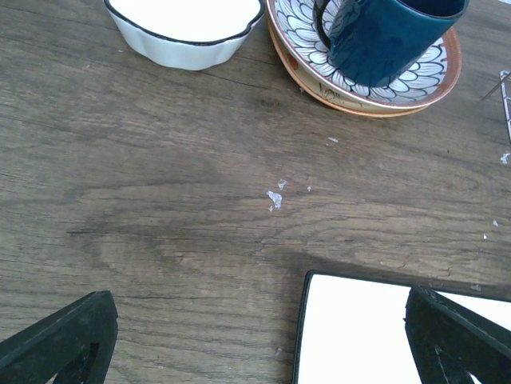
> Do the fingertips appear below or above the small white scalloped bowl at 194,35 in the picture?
below
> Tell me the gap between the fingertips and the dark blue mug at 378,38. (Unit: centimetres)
24.4 centimetres
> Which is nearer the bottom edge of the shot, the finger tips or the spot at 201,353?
the spot at 201,353
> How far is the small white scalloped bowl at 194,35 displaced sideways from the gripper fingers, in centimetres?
6.2 centimetres to the left
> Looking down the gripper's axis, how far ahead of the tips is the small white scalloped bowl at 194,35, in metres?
0.259 metres
